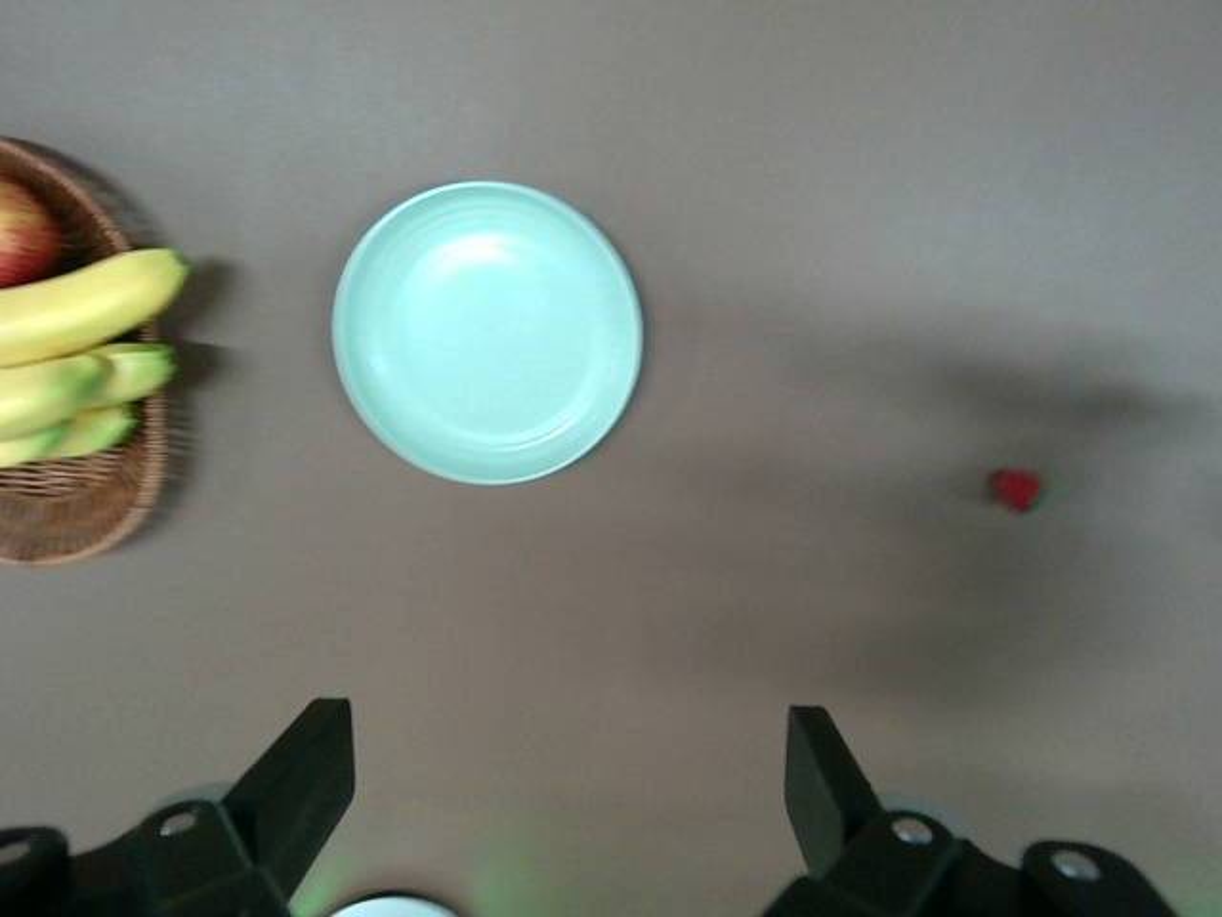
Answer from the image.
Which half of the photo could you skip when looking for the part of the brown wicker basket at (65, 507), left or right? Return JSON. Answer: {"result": "right"}
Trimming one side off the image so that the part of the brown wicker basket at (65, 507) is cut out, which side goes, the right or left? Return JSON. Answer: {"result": "left"}
